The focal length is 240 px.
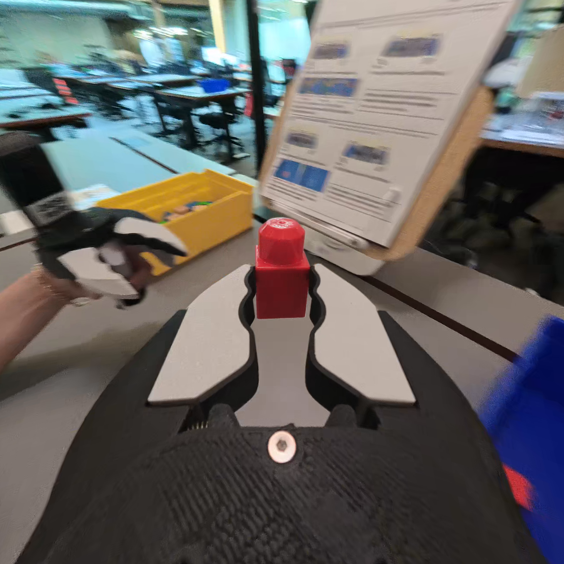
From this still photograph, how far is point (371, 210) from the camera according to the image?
0.364 meters

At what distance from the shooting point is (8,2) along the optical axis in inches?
154.31

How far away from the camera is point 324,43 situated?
1.273ft

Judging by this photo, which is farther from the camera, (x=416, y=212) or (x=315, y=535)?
(x=416, y=212)

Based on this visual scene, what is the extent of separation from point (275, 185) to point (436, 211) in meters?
0.288

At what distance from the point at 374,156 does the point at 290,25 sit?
673.6cm

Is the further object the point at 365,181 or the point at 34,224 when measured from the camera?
the point at 365,181

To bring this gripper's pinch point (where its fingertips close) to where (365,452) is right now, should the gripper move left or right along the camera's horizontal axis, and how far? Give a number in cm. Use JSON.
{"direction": "right", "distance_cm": 1.7}

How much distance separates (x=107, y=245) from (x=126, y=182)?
76.5 centimetres

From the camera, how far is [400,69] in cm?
32.4

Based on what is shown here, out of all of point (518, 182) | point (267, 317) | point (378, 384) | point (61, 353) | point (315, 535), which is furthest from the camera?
point (518, 182)

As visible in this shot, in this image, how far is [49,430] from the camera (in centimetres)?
28.6

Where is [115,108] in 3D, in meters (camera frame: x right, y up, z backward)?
(-3.427, 3.572, -4.882)

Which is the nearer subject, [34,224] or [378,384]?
[378,384]

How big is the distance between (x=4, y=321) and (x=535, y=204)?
228.3 centimetres

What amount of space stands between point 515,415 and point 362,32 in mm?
557

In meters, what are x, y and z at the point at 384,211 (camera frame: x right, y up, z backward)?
(0.154, 0.105, -0.354)

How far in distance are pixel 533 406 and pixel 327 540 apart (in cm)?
40.3

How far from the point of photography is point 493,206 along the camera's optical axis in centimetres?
169.5

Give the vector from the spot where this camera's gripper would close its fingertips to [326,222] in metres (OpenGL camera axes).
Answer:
(0.077, 0.096, -0.269)

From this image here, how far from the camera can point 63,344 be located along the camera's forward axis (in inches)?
14.70

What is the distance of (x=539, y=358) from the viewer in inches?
11.12

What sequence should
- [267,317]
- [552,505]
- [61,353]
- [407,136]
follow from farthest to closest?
[61,353] > [407,136] > [552,505] > [267,317]

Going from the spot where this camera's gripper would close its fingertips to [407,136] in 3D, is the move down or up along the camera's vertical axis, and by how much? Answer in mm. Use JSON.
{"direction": "up", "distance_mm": 193}

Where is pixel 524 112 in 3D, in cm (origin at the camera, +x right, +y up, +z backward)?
(140.5, 98.5, -137.1)

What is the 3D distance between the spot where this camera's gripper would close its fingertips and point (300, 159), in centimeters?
36.6

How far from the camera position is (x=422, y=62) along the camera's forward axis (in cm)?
30.7
